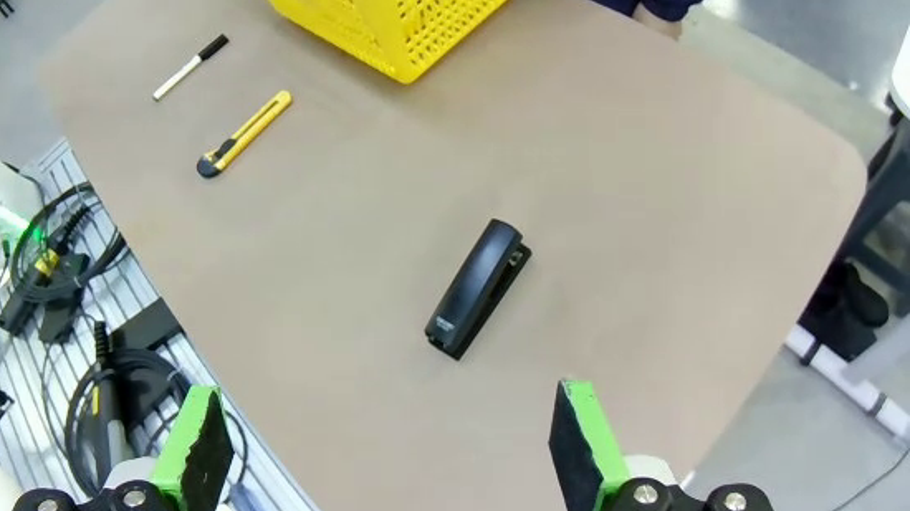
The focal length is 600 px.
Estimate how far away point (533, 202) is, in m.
0.56
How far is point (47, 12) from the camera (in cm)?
326.7
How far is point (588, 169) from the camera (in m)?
0.56
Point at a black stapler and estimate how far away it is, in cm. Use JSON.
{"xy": [500, 253], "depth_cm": 48.2}
